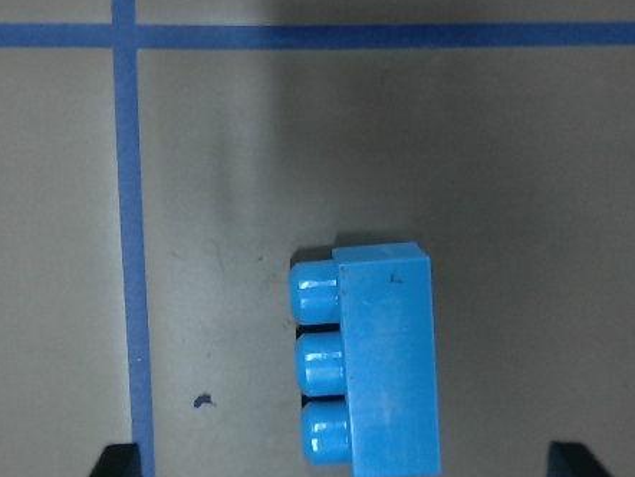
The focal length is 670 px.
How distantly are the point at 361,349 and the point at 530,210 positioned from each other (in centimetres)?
9.8

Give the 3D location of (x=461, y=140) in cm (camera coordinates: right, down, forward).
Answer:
(6.2, -4.2, 28.7)

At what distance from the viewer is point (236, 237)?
292 mm

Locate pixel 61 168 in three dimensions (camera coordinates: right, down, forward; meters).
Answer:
(-0.110, -0.030, 0.282)

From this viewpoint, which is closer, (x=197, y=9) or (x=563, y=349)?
(x=197, y=9)

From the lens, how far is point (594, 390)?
1.029 ft

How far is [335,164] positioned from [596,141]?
113mm

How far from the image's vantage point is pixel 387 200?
292 millimetres

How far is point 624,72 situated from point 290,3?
0.144 meters

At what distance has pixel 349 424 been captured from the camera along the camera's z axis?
278 mm

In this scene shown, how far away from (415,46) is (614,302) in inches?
5.73

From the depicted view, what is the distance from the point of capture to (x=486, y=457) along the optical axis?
31.8cm

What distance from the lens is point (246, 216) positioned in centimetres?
29.1

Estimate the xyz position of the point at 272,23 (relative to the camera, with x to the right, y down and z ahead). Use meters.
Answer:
(-0.019, -0.089, 0.274)

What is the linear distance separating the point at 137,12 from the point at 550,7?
172 millimetres

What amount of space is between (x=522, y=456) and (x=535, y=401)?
0.028 m

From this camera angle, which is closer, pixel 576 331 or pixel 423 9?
pixel 423 9

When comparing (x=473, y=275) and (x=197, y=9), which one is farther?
(x=473, y=275)

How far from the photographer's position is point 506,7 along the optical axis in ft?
0.908

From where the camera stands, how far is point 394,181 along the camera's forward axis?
290mm

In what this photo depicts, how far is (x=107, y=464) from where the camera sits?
0.135 m
